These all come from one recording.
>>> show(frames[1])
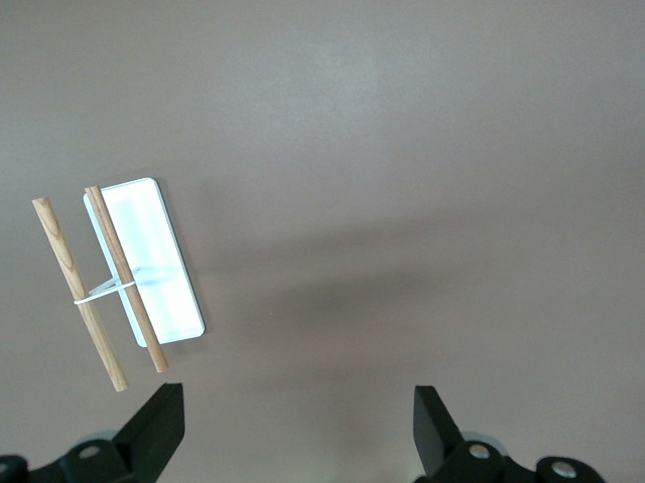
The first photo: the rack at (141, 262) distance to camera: 56 centimetres
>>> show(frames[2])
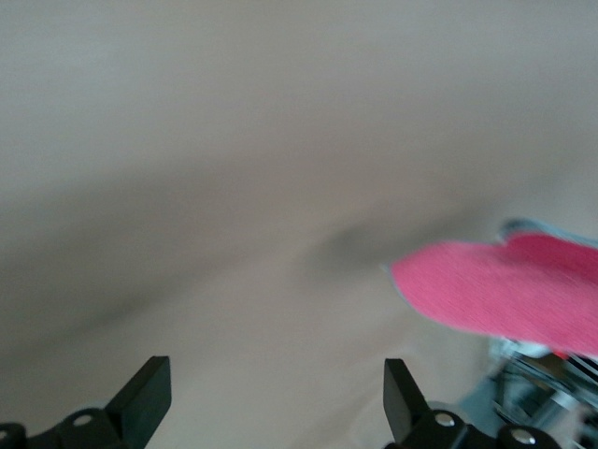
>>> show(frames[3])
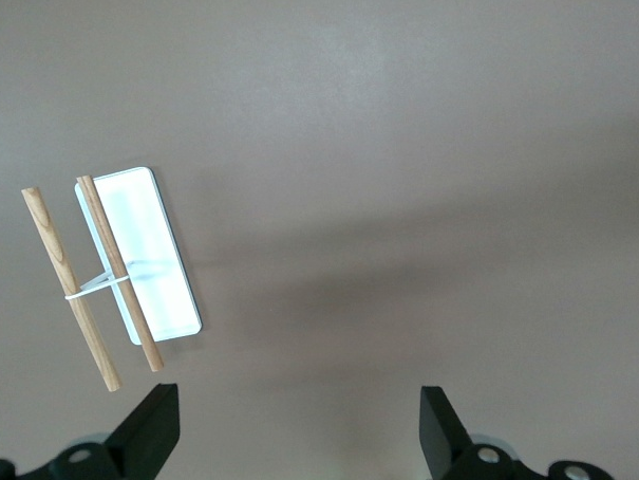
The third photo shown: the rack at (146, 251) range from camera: 56 centimetres
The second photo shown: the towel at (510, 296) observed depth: 35 centimetres
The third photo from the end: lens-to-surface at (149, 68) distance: 50 centimetres
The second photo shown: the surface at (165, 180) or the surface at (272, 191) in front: The surface at (165, 180)
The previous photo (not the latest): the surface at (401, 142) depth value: 61 centimetres
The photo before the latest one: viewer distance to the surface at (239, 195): 48 centimetres
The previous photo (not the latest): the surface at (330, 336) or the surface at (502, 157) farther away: The surface at (502, 157)
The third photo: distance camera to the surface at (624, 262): 53 centimetres
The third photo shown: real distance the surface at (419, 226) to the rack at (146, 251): 37 centimetres
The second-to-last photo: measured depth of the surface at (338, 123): 54 centimetres
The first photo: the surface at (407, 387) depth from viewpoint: 60 centimetres
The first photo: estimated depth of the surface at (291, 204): 53 centimetres
